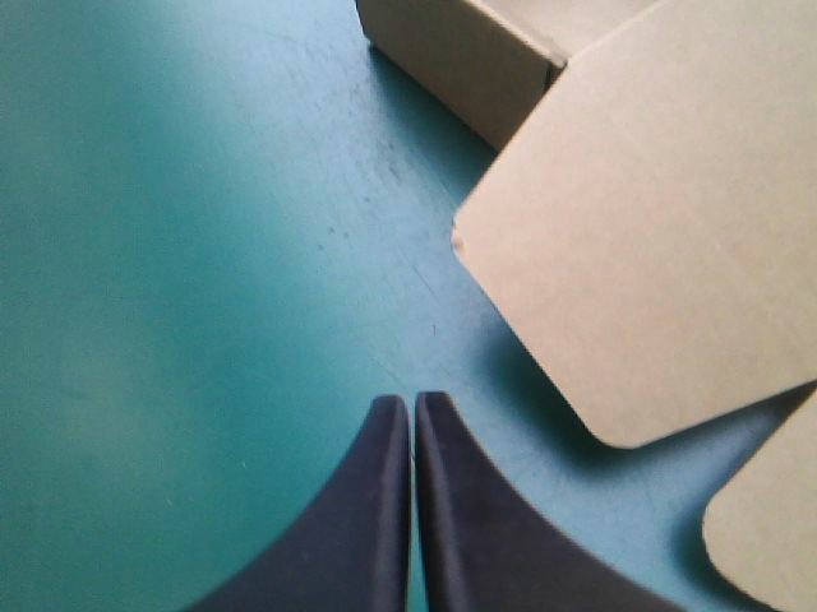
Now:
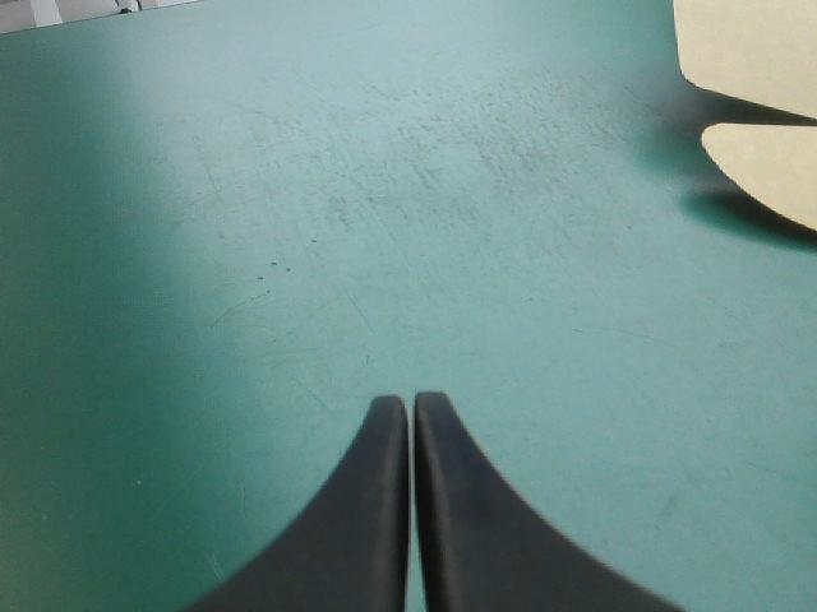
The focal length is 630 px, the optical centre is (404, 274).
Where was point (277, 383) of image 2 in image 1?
[351, 364]
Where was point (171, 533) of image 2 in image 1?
[280, 519]
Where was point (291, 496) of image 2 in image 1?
hidden
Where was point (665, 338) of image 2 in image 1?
hidden
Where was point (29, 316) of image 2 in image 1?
[112, 308]
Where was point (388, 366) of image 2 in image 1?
[455, 339]
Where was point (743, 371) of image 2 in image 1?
out of view
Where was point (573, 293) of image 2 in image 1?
hidden
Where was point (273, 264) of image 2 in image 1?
[329, 230]
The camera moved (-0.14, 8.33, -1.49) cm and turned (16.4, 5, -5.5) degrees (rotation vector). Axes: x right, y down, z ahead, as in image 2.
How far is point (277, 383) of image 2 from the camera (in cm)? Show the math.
Match in image 1: (351, 364)
Lens distortion: small
With the camera's turn undone = (351, 364) rotated by (-16.4, -5, 5.5) degrees = (269, 555)
Parallax in y = 555 - 383 = 172 px
Pixels from centre = 555 - 274 = 281 px
Depth = (focal length * move down - pixels from centre * move ahead) / parallax = (630 * 8.33 - 281 * (-1.49)) / 172 = (5247.9 - (-418.69)) / 172 = 5666.59 / 172 = 32.9 cm
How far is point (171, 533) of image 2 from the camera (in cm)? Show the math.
Match in image 1: (280, 519)
Lens distortion: small
With the camera's turn undone = (280, 519) rotated by (-16.4, -5, 5.5) degrees = (156, 750)
Parallax in y = 750 - 533 = 217 px
Pixels from centre = 750 - 274 = 476 px
Depth = (focal length * move down - pixels from centre * move ahead) / parallax = (630 * 8.33 - 476 * (-1.49)) / 217 = (5247.9 - (-709.24)) / 217 = 5957.14 / 217 = 27.5 cm
